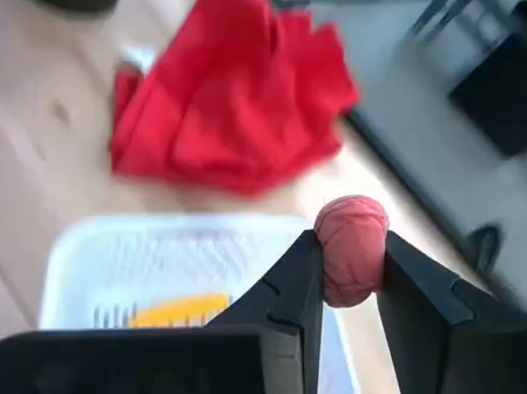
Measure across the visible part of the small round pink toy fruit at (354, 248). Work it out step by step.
Actual size: about 2.8 cm
Edge pixels: (346, 195), (363, 301)
Size in pixels = sqrt((363 - 346)^2 + (301 - 195)^2) = 107 px
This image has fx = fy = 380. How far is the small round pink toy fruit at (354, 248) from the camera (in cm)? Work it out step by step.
Distance from the camera = focal length * actual size / size in pixels = 380 * 2.8 / 107 = 9.9 cm
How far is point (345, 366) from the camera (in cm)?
23.0
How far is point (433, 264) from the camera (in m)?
0.082
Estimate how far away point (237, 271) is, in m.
0.283
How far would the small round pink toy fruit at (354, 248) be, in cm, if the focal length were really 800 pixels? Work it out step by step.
Distance from the camera = focal length * actual size / size in pixels = 800 * 2.8 / 107 = 20.9 cm
